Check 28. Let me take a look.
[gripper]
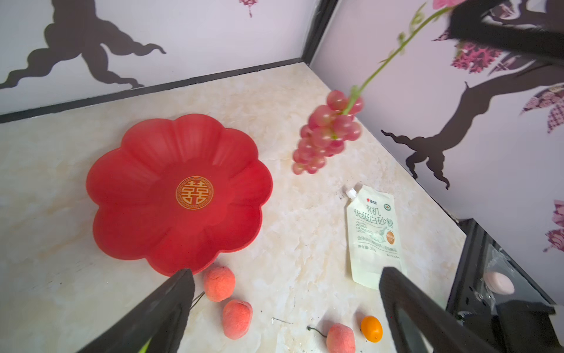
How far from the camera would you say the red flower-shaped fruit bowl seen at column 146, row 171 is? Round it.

32 centimeters

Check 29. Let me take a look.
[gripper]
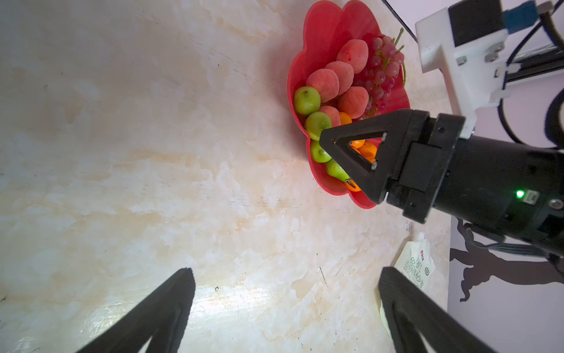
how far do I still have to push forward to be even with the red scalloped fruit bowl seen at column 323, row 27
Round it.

23 centimeters

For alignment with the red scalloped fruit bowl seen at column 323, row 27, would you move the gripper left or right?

Right

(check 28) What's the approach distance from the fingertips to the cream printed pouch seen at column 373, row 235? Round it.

25 centimeters

